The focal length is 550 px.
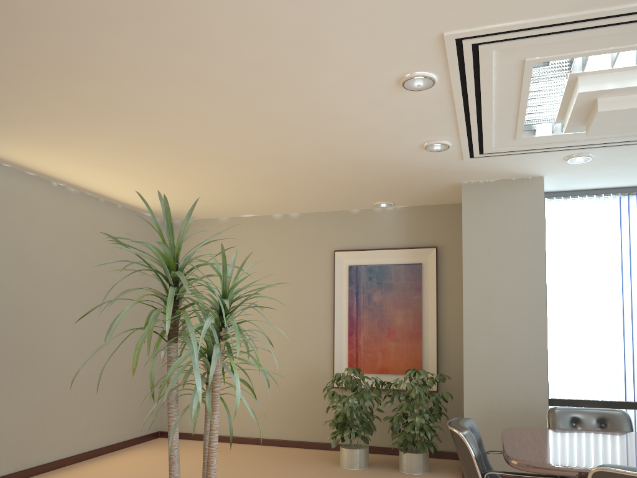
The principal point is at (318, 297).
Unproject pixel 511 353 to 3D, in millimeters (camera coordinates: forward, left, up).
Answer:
(5446, -1918, -560)

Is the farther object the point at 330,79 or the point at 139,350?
the point at 330,79

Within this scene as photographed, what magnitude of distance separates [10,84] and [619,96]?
386 cm

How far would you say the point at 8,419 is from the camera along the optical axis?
526 centimetres

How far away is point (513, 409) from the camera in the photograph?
541 cm

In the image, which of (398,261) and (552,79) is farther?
(398,261)

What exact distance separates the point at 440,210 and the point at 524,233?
1387mm

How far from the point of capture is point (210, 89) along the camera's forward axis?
3.58 metres

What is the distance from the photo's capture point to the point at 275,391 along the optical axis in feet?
23.5

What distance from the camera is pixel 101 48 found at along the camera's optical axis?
10.1 ft

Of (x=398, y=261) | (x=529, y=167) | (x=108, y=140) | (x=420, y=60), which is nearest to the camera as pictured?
(x=420, y=60)

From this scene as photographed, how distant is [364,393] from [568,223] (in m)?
2.94

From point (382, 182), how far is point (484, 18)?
117 inches

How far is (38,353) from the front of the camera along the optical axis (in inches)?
221

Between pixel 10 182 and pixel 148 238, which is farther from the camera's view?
pixel 148 238

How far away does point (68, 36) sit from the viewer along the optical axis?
2.96m

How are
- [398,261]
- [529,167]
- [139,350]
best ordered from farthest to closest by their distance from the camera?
[398,261] > [529,167] > [139,350]

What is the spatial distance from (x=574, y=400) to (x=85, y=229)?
18.8 feet

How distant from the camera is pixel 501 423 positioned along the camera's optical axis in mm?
5430

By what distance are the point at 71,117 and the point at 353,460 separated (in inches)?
167

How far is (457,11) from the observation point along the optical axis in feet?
8.85

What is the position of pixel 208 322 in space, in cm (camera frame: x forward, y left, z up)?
(205, 41, -9)

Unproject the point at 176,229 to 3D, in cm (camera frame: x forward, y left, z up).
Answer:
(777, 201, 95)
